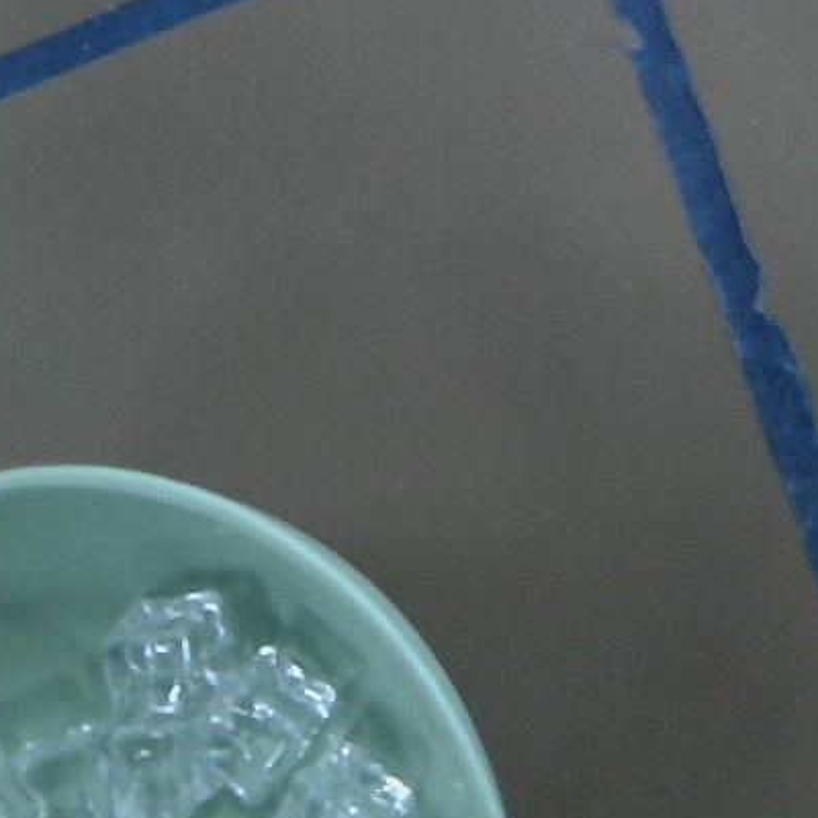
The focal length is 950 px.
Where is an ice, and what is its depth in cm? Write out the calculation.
Pixel: (342, 792)
Edges: (289, 787), (407, 787)
Apparent size = 407 - 289 = 118 px
Actual size ≈ 2.3 cm
Distance = focal length × actual size / apparent size = 950 × 2.3 / 118 = 18.5 cm
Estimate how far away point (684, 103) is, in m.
0.18
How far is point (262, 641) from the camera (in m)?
0.18
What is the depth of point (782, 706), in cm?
17.1
